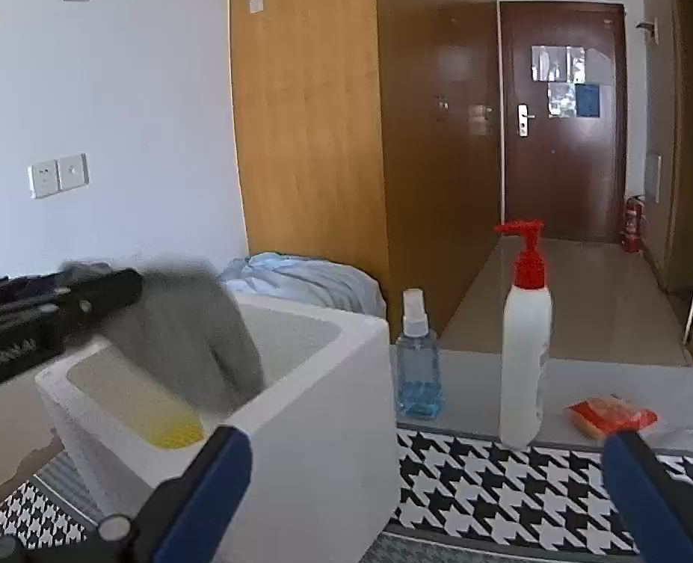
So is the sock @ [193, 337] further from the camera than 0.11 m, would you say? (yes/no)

Yes.

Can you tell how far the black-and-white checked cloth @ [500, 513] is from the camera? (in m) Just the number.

0.30

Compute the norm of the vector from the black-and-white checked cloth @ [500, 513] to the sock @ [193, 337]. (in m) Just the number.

0.25

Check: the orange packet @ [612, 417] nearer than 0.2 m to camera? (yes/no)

No.

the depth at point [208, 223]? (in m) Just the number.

1.55

